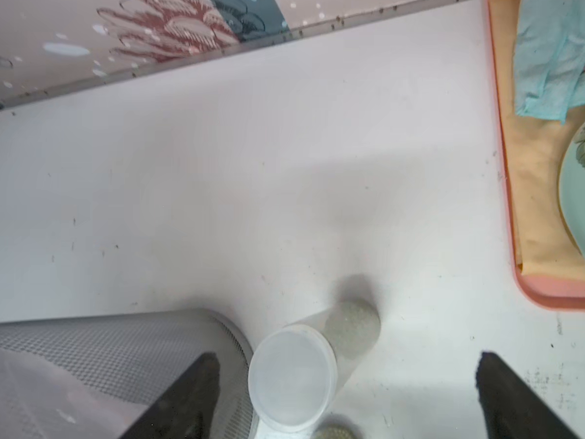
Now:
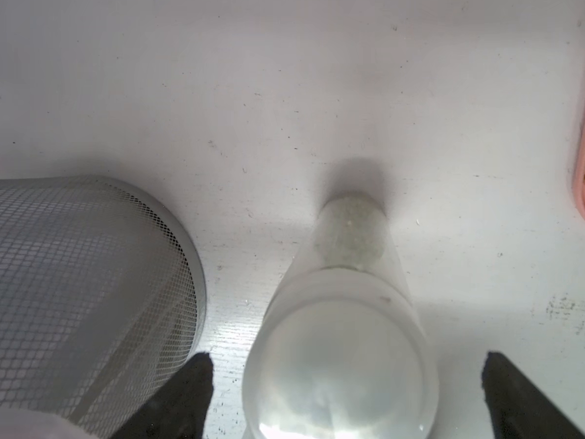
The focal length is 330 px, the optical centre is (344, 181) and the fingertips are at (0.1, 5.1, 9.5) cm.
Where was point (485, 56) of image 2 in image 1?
[428, 192]
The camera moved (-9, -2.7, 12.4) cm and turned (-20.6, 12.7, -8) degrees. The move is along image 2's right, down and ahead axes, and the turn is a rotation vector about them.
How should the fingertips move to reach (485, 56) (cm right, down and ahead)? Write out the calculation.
Same point in image 1: (428, 192)
Lens distortion: small
Without the rotation = (428, 192) rotated by (20.6, -12.7, 8) degrees = (361, 78)
Parallax in x = 361 - 485 = -124 px
Pixels from centre = 361 - 344 = 17 px
Depth = (focal length × move right - pixels from centre × move ahead) / parallax = (330 × (-9) - 17 × 12.4) / (-124) = (-2970 - 210.8) / (-124) = -3180.8 / (-124) = 25.7 cm
Right of the camera ≈ 10.9 cm
Down from the camera ≈ -9.0 cm
From the fingertips = (right, down, depth) - fingertips = (10.9, -9.0, 25.7) - (0.1, 5.1, 9.5) = (10.8, -14.1, 16.2) cm
Between the fingers? no
